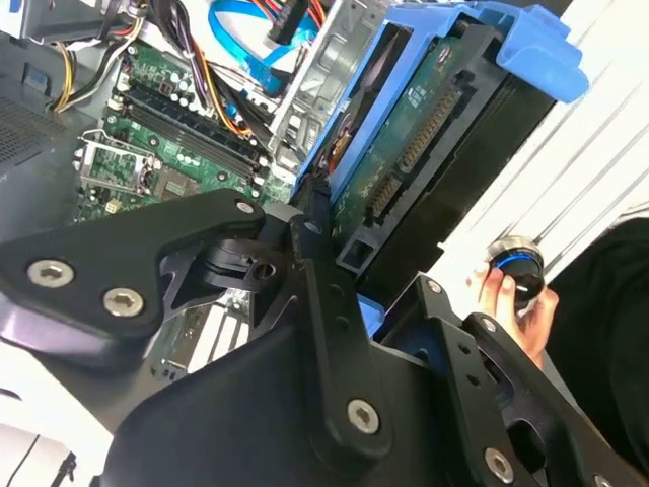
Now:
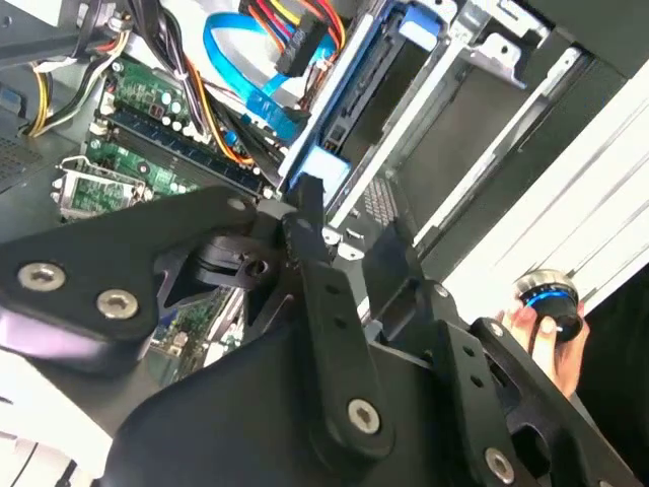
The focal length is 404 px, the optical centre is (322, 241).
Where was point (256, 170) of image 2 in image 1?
[253, 142]
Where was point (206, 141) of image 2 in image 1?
[209, 115]
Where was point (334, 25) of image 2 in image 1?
[315, 9]
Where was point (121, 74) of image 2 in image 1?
[135, 57]
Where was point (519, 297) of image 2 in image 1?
[489, 261]
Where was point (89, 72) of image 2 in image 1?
[108, 55]
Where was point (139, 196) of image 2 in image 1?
[149, 166]
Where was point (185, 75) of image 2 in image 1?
[191, 54]
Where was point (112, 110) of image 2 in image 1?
[127, 87]
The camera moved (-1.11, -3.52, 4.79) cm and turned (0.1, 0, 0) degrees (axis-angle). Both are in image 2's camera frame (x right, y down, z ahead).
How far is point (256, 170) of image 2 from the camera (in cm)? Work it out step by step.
In image 1: (253, 142)
Lens distortion: small
Corrected for the turn = (253, 142) rotated by (-0.1, 0, 0) degrees = (253, 143)
Shift in y = 143 − 170 = -27 px
Pixels from centre = 143 − 241 = -98 px
Depth = (focal length × move down − pixels from centre × move ahead) ÷ shift = (404 × (-3.52) − (-98) × 4.79) ÷ (-27) = (-1422.08 − (-469.42)) ÷ (-27) = -952.66 ÷ (-27) = 35.3 cm
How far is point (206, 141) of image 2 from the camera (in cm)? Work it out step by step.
In image 1: (209, 115)
Lens distortion: small
Corrected for the turn = (209, 115) rotated by (-0.1, 0, 0) degrees = (209, 116)
Shift in y = 116 − 141 = -25 px
Pixels from centre = 116 − 241 = -125 px
Depth = (focal length × move down − pixels from centre × move ahead) ÷ shift = (404 × (-3.52) − (-125) × 4.79) ÷ (-25) = (-1422.08 − (-598.75)) ÷ (-25) = -823.33 ÷ (-25) = 32.9 cm
